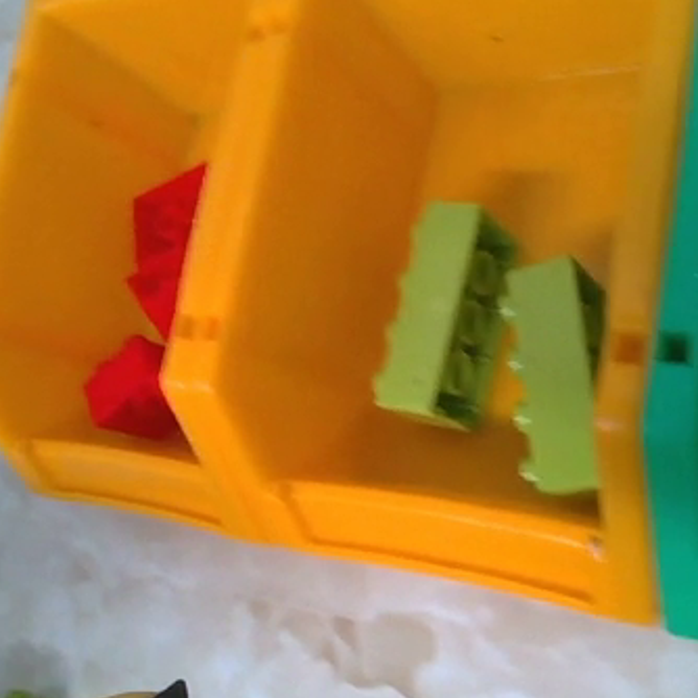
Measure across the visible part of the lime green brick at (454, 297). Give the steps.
Real span ≈ 6.4 cm
Opposite edges: (424, 419), (478, 206)
Span in the image = sqrt((478 - 424)^2 + (419 - 206)^2) = 220 px
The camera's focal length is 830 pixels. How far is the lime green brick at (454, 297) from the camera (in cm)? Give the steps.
Distance from the camera = focal length * real span / span in the image = 830 * 6.4 / 220 = 24.1 cm
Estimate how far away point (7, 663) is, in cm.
34.6
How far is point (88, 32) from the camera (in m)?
0.295
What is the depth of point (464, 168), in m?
0.282
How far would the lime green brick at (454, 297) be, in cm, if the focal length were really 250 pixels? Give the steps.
Distance from the camera = focal length * real span / span in the image = 250 * 6.4 / 220 = 7.3 cm
